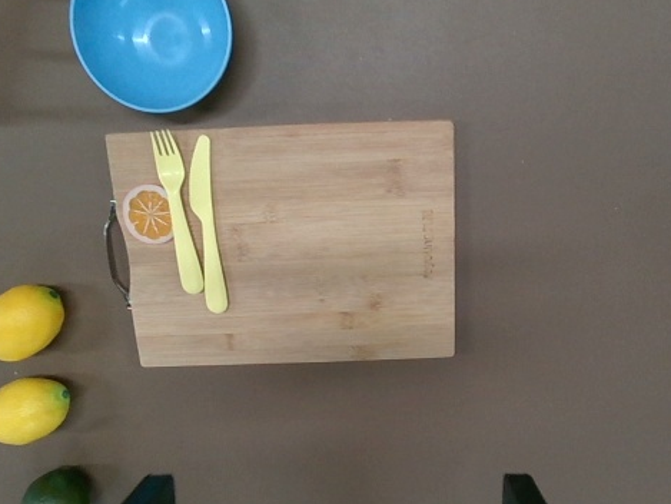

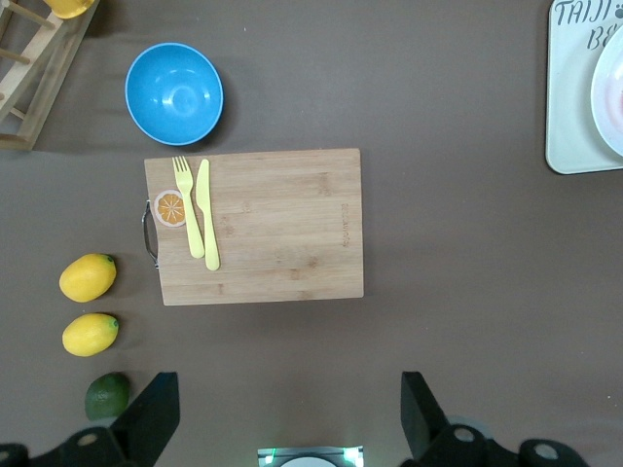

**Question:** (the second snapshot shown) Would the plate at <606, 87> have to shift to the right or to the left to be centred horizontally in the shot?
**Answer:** Left.

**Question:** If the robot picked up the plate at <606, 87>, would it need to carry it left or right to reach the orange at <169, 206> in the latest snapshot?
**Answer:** Left.

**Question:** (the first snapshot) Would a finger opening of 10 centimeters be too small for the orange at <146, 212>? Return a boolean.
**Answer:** False

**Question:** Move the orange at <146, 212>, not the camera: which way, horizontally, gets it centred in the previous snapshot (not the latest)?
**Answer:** Right.

